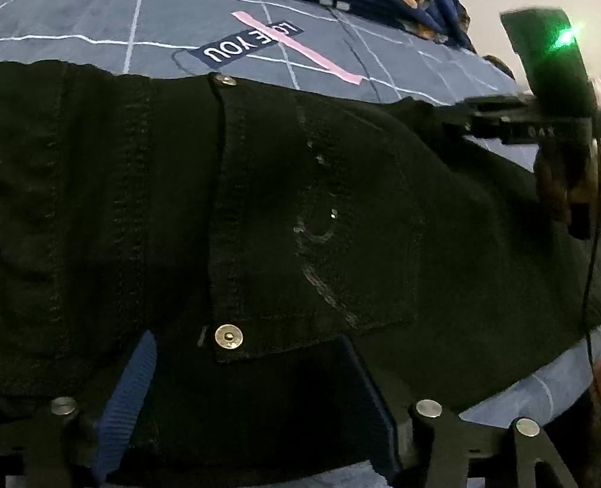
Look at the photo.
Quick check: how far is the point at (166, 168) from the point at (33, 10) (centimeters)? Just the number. 23.2
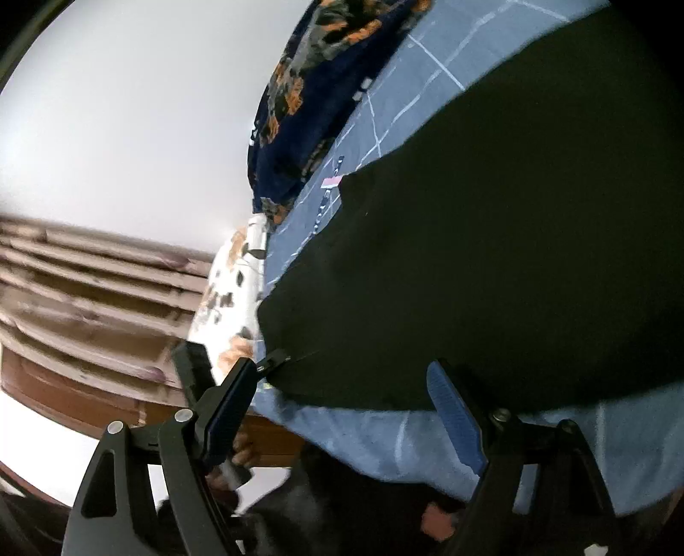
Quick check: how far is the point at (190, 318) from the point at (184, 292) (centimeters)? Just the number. 12.0
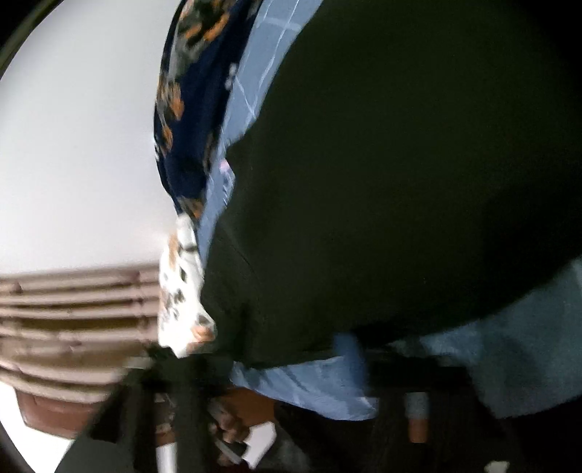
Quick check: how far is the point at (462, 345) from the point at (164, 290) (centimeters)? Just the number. 97.3
